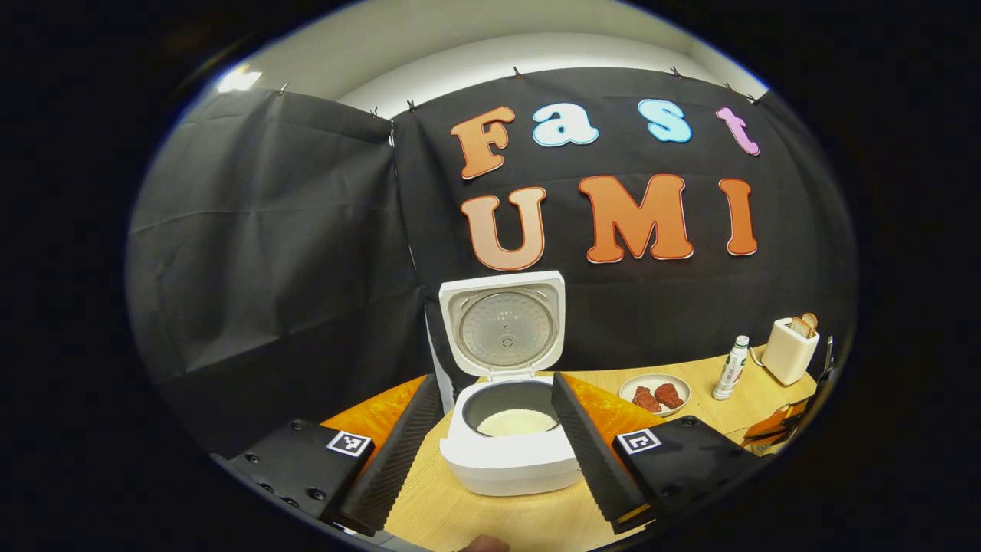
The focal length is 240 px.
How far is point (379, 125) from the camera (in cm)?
94.7
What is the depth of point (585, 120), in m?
0.64
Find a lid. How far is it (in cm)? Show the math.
Pixel: (502, 309)
Edge pixels: (447, 333), (563, 318)
Apparent span = √((563 - 447)² + (333 - 318)²) = 117 px
Physical span ≈ 23.3 cm
Distance = focal length × physical span / apparent span = 240 × 23.3 / 117 = 47.8 cm
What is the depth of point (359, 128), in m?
0.82
